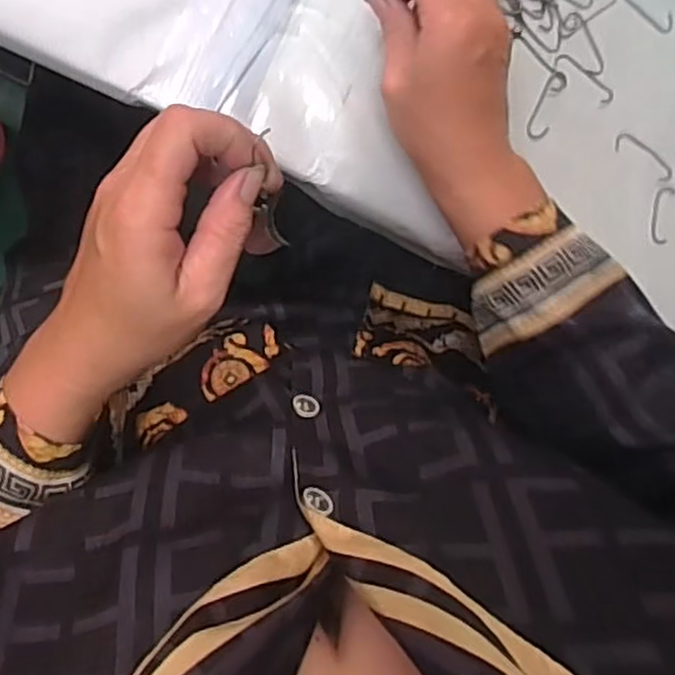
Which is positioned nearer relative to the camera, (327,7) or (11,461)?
(11,461)

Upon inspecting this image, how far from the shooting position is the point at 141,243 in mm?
247

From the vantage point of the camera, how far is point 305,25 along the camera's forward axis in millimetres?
385

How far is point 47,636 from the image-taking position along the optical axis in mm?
251

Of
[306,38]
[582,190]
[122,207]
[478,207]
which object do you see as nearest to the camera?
[122,207]

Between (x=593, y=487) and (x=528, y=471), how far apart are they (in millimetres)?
23

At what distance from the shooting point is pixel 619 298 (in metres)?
0.367

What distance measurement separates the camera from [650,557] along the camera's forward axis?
0.826ft

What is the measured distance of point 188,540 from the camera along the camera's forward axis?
27.7 centimetres

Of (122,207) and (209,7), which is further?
(209,7)

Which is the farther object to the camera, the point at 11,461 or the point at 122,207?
the point at 11,461

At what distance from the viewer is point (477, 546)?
0.271 meters

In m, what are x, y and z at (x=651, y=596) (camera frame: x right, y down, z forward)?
(0.096, 0.078, 0.244)

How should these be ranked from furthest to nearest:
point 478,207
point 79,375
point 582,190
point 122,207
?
point 582,190
point 478,207
point 79,375
point 122,207

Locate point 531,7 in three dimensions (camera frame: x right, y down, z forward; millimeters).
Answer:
(114, -196, 406)

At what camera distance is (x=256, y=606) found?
24.4 cm

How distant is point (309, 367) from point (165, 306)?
0.119m

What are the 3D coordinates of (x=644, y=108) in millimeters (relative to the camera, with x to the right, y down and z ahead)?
(182, -140, 431)

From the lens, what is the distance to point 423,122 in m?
0.344

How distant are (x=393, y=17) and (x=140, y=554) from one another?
0.922 feet

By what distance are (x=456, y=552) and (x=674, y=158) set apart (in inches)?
11.78

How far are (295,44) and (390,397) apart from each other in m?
0.208

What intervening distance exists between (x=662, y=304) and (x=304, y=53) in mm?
267
